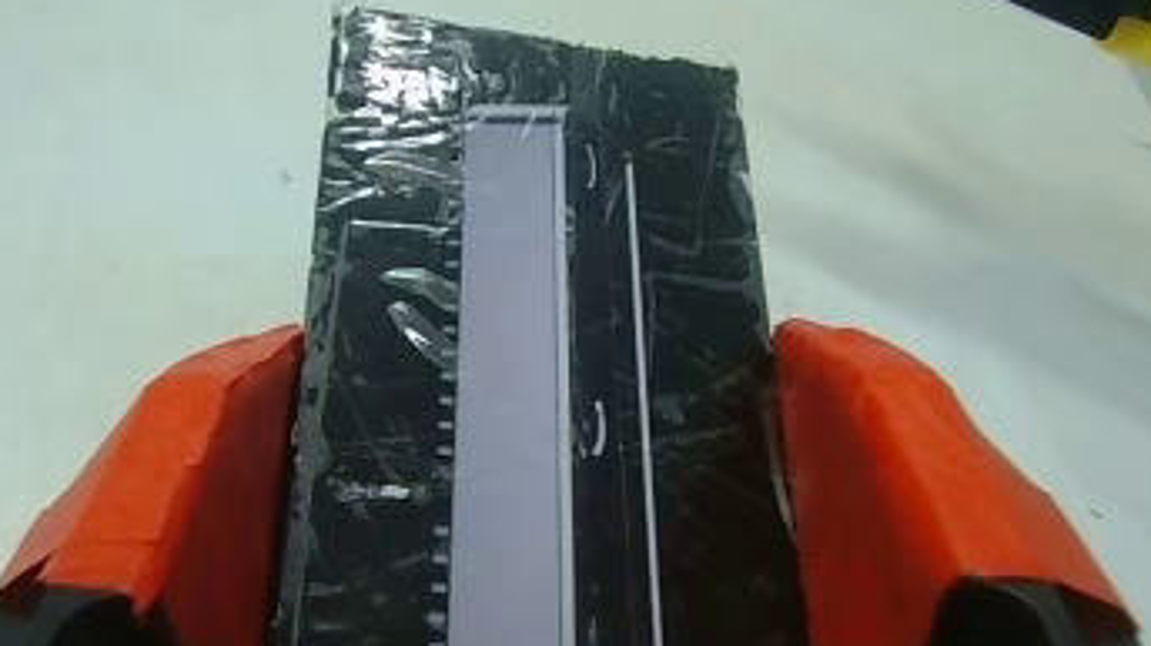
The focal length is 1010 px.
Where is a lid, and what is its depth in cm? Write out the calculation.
Position in the image: (526, 182)
Edge pixels: (302, 378), (771, 378)
Apparent size = 771 - 302 = 469 px
Real size ≈ 5.5 cm
Distance = focal length · real size / apparent size = 1010 · 5.5 / 469 = 11.8 cm
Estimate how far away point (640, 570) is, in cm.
10.7
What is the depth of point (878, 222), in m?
0.313
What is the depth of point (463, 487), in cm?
10.9
